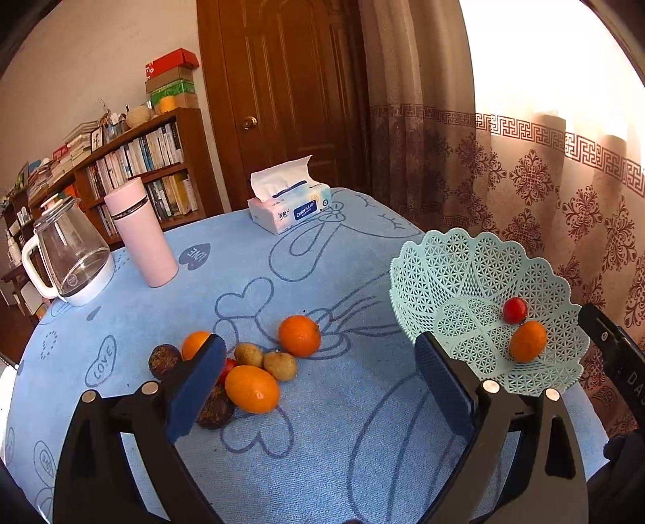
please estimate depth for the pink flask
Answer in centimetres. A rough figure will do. 26 cm.
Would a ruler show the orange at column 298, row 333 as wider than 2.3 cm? Yes.
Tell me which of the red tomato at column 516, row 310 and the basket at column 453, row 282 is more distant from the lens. The basket.
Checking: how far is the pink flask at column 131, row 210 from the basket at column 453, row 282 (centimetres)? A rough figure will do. 42 cm.
